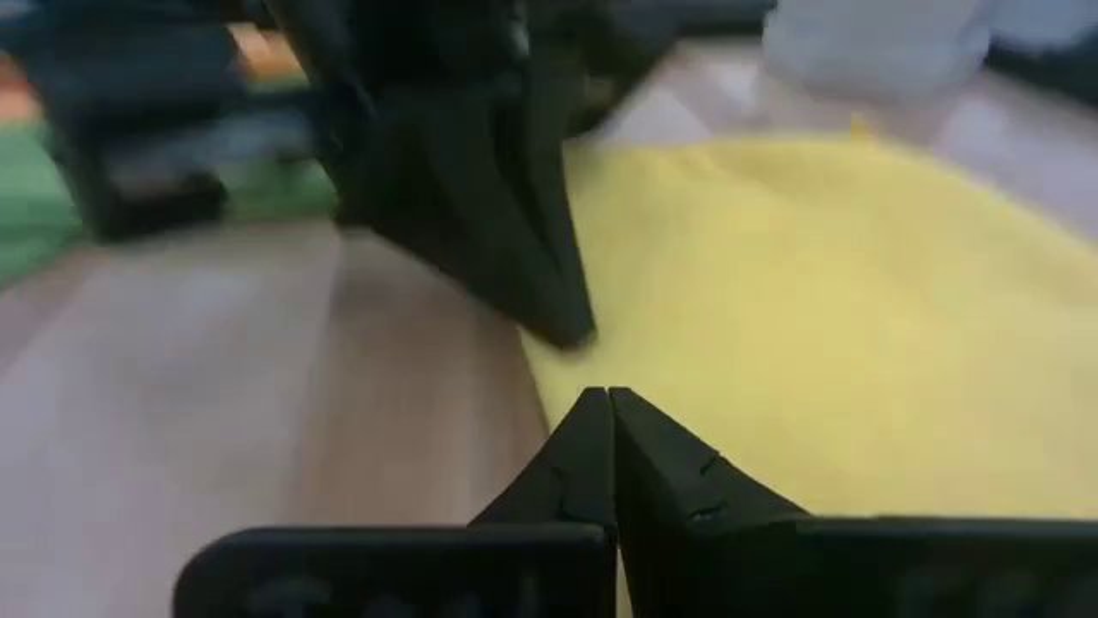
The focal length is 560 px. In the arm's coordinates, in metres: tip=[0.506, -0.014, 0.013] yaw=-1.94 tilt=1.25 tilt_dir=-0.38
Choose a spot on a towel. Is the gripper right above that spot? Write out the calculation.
Towel: pixel (824, 309)
Where the gripper would land: (592, 496)
Offset right in the image ≈ 0.077 m
Offset up in the image ≈ 0.065 m
Image right, in the arm's axes = (cos(yaw), sin(yaw)) = (cos(-1.94), sin(-1.94)) = (-0.361, -0.933)
Image up, in the arm's axes = (-sin(yaw), cos(yaw)) = (0.933, -0.361)
Move = offset right × image right + offset up × image up = 0.077 × (-0.361, -0.933) + 0.065 × (0.933, -0.361) = (0.033, -0.095) m
Target = tip + move = (0.506, -0.014) + (0.033, -0.095) = (0.539, -0.109) m
Distance to move = √(0.033² + (-0.095)²) = 0.101 m
Lined up (within 0.02 m)? 0.101 ≥ 0.02, so no
